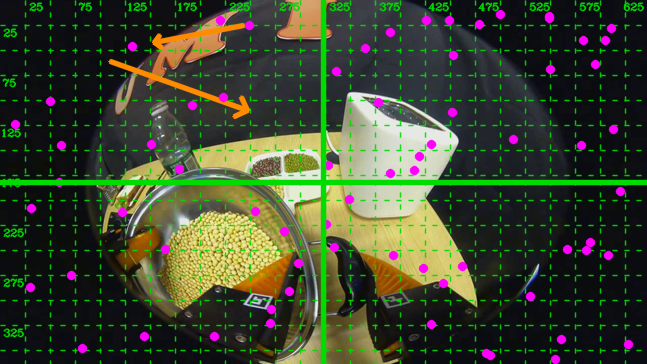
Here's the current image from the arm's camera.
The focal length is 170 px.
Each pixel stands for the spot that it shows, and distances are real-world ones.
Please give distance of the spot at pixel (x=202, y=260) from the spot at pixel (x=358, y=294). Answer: Somewhere around 18.6 centimetres.
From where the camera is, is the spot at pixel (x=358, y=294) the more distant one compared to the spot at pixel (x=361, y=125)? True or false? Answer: false
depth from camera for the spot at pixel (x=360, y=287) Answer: About 9.1 centimetres from the camera.
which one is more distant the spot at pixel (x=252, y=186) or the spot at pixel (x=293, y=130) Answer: I'd go with the spot at pixel (x=293, y=130).
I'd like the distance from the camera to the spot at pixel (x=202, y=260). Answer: Estimated at 14.0 centimetres.
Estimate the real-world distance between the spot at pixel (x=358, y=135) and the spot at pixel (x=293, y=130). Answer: The distance is about 32.1 centimetres.
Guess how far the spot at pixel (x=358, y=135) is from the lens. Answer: Roughly 17.8 centimetres from the viewpoint.
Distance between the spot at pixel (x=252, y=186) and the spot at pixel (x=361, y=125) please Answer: Roughly 14.0 centimetres.
